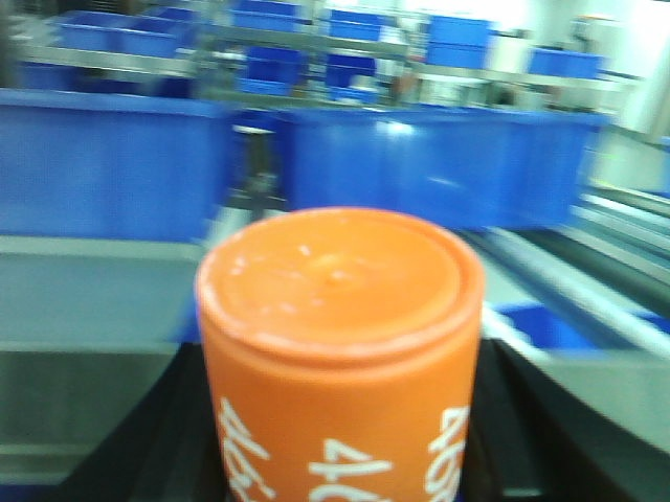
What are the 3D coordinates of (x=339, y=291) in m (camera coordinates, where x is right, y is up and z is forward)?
(0.001, -0.009, 0.080)

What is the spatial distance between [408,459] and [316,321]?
25mm

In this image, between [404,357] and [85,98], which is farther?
[85,98]

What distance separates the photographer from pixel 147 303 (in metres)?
0.459

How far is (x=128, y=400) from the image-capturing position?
0.312 meters

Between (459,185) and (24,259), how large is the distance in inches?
21.24

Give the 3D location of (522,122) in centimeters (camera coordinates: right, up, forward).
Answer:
(25.9, 15.3, 71.4)

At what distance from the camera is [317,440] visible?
7.5 cm

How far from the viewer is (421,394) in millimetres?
74

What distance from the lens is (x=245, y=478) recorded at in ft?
0.274

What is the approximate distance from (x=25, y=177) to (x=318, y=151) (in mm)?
297

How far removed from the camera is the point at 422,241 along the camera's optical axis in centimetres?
9.4

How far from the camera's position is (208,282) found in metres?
0.084

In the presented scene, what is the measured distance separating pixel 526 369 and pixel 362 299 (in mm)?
39

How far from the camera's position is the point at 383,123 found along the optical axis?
25.47 inches

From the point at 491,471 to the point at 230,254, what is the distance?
0.055 m

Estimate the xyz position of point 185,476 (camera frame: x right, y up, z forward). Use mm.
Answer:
(-22, -36, 77)

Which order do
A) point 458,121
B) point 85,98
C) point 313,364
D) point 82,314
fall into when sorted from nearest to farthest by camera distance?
point 313,364 → point 82,314 → point 85,98 → point 458,121

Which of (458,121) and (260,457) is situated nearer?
(260,457)

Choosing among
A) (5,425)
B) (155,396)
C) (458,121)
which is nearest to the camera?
(155,396)

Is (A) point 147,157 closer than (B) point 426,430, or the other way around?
(B) point 426,430

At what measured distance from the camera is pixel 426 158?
69.9 cm

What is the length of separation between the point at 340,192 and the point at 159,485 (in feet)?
1.859
